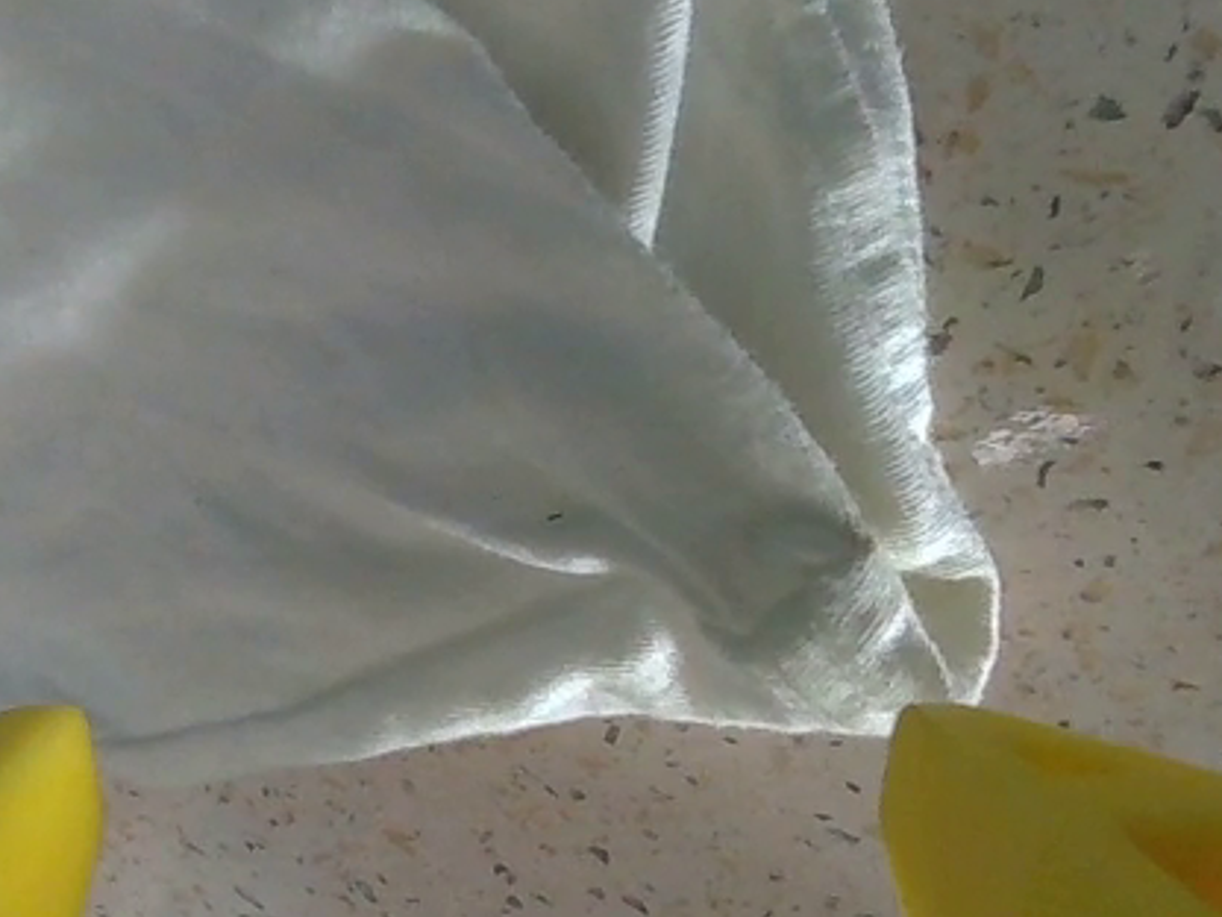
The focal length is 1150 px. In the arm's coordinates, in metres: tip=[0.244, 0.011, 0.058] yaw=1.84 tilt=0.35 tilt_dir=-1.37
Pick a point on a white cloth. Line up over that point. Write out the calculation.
White cloth: at (301, 86)
Spot straight below the gripper: (602, 522)
Gap right in the picture ~ -0.035 m
Gap up in the picture ~ 0.044 m
Picture right, in the arm's axes = (cos(yaw), sin(yaw)) = (cos(1.84), sin(1.84)) = (-0.266, 0.964)
Picture up, in the arm's axes = (-sin(yaw), cos(yaw)) = (-0.964, -0.266)
Move = gap right * picture right + gap up * picture up = -0.035 * (-0.266, 0.964) + 0.044 * (-0.964, -0.266) = (-0.033, -0.045) m
Target = tip + move = (0.244, 0.011) + (-0.033, -0.045) = (0.211, -0.034) m
Length of the move = sqrt((-0.033)**2 + (-0.045)**2) = 0.056 m
Lined up to begin with (within 0.02 m)? 0.056 >= 0.02, so no
